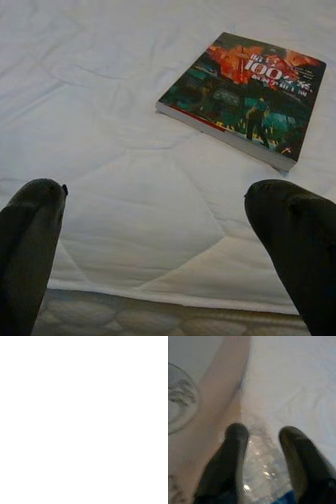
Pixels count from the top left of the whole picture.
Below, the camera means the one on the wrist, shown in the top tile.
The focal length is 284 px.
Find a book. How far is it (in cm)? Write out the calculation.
Location: (248, 91)
Edge pixels: (192, 63), (309, 120)
Size in pixels = √((309 − 192)² + (120 − 63)²) = 130 px
Real size ≈ 14.1 cm
Distance = focal length × real size / size in pixels = 284 × 14.1 / 130 = 30.8 cm
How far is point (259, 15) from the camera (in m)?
0.478
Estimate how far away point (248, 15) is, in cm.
47.2
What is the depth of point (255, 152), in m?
0.265
